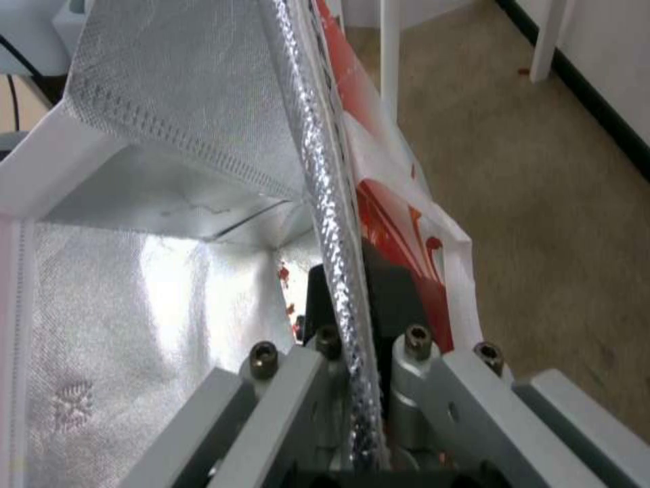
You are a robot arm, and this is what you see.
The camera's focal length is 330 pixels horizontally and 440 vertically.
1. Find out if pixel (532, 324) is farther than 40 cm from the camera
Write 1 for yes and 0 for no.
1
2. Pixel (372, 127) and pixel (498, 83): distance? (Unit: centimetres)
118.2 cm
3. checking depth order, pixel (533, 281) or pixel (217, 129) nearer the camera?
Pixel (217, 129)
4. Verify: pixel (614, 339) has smaller depth from the camera than pixel (462, 91). Write 1 for yes and 0 for no.
1
5. Depth to pixel (372, 127), please. (Unit: centimetres)
15.9 cm
6. Could you estimate how far pixel (498, 83) is from the camera? (Unit: centimetres)
111.6 cm
